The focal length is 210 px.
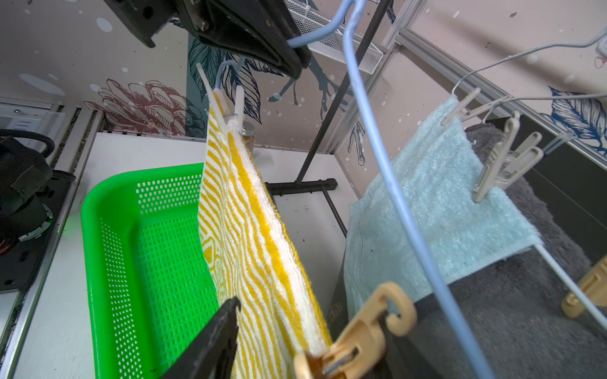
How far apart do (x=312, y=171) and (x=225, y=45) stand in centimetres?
59.5

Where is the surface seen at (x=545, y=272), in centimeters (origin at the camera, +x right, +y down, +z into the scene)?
(19.9, 6.5, 17.3)

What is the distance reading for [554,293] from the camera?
0.534 ft

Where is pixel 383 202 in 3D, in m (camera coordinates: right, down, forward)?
(0.141, 0.024, 0.366)

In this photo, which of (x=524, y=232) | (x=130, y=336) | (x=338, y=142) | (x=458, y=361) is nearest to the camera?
(x=524, y=232)

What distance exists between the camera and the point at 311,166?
2.457ft

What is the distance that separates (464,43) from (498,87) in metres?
0.146

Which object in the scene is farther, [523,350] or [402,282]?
[402,282]

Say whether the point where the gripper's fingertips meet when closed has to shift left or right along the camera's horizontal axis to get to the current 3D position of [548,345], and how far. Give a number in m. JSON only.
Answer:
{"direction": "right", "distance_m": 0.161}

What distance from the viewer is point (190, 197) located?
17.81 inches

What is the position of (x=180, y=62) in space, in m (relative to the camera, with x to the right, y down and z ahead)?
(-0.301, -0.288, 0.525)

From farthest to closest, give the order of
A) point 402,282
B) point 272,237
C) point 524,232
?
point 402,282, point 524,232, point 272,237

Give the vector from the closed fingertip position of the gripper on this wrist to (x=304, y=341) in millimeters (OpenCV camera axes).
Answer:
(1, 19, 7)

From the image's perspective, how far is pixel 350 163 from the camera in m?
0.831

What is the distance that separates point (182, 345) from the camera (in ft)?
1.073

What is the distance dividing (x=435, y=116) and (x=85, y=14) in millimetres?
689

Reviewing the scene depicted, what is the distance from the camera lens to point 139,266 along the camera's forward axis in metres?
0.368

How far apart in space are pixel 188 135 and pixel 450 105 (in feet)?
2.226

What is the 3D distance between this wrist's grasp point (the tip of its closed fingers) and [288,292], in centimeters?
2.4

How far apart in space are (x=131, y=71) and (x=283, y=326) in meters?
0.644

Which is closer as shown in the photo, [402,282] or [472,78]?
[402,282]

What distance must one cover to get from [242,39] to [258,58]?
0.015 meters

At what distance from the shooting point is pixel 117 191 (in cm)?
35.1

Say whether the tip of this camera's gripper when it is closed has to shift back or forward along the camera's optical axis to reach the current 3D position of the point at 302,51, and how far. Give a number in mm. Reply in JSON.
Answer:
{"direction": "forward", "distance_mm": 33}

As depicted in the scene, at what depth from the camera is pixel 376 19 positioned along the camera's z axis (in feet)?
1.188

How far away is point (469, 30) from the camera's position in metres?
0.492
